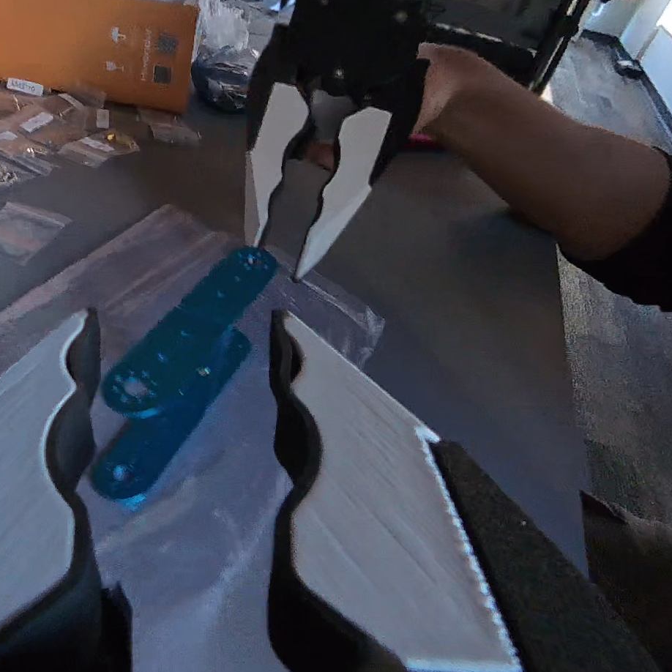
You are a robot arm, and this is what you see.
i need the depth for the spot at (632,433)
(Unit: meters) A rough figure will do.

Roughly 1.73 m from the viewpoint.

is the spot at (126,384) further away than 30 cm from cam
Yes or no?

No.

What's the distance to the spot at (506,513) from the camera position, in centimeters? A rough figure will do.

Close to 9 cm.

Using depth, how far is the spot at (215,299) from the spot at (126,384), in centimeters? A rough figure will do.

7 cm

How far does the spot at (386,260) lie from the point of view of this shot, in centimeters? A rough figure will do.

Around 44 cm.

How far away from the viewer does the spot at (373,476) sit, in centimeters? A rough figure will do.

9 cm, roughly.

